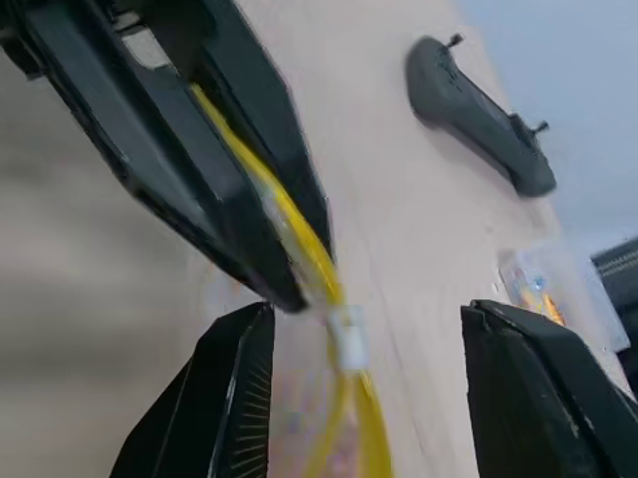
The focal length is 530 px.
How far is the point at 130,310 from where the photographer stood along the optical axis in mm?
180

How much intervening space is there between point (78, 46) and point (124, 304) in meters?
0.104

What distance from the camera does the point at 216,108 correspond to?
10.3cm

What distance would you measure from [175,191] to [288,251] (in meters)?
0.024

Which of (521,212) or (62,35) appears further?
(521,212)

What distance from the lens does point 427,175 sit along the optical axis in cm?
40.6

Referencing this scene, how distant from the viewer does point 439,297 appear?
13.09 inches

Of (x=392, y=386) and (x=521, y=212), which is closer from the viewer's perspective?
(x=392, y=386)

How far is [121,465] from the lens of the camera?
6.2 cm

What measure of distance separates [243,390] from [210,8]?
74mm

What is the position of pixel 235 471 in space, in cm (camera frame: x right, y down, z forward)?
(-1.1, 3.0, 6.5)

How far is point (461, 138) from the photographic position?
482 mm

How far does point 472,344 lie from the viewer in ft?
0.302

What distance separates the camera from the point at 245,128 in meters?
0.100

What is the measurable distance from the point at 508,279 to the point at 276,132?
0.357m

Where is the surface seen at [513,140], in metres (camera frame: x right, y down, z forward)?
(0.182, -0.092, 0.491)

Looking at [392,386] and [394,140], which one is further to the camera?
[394,140]
